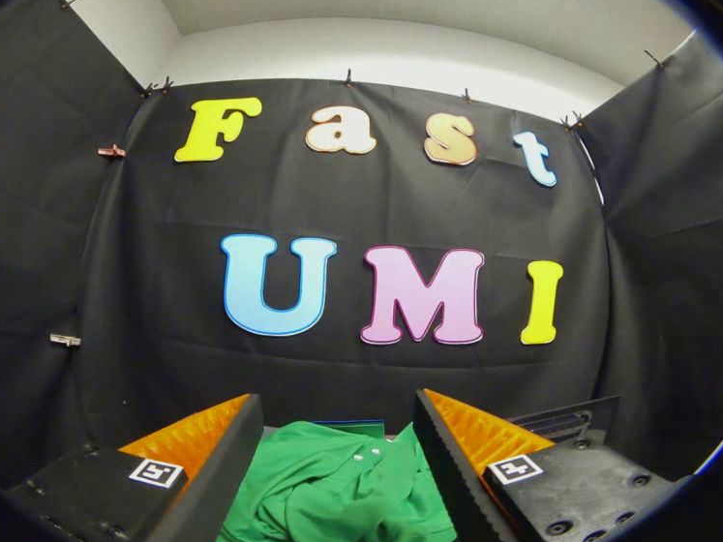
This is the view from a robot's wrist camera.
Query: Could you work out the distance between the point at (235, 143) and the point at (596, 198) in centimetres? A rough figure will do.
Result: about 159 centimeters
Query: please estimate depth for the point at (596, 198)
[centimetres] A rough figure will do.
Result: about 112 centimeters
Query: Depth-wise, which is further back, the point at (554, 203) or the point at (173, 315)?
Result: the point at (554, 203)
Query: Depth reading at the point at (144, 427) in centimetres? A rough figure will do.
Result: about 74 centimeters
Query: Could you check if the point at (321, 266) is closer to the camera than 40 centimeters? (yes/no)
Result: no
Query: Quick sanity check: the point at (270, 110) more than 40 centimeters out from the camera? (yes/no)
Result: yes
